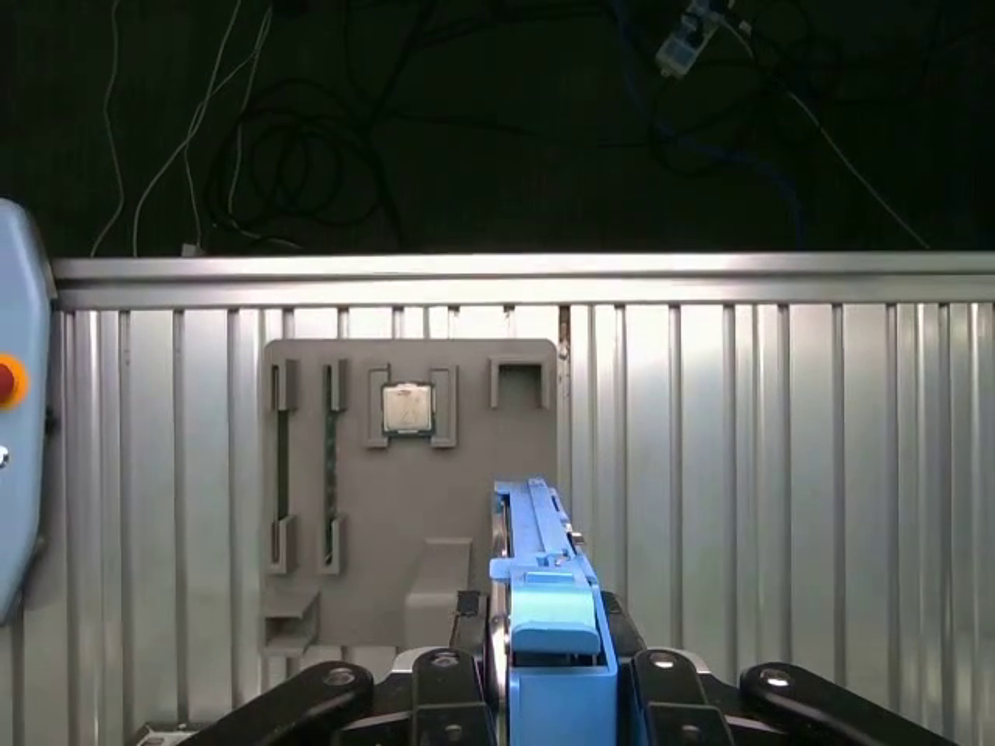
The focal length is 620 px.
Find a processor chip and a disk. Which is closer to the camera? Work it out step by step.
Processor chip: at (408, 407), depth ≈ 42.3 cm
Disk: at (537, 568), depth ≈ 14.4 cm
Depths: 14.4 < 42.3
Closer to the camera: disk
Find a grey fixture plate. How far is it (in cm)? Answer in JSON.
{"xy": [468, 468], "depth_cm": 43.5}
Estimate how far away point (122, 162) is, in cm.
129.8
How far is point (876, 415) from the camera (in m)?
0.446
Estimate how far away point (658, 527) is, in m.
0.445
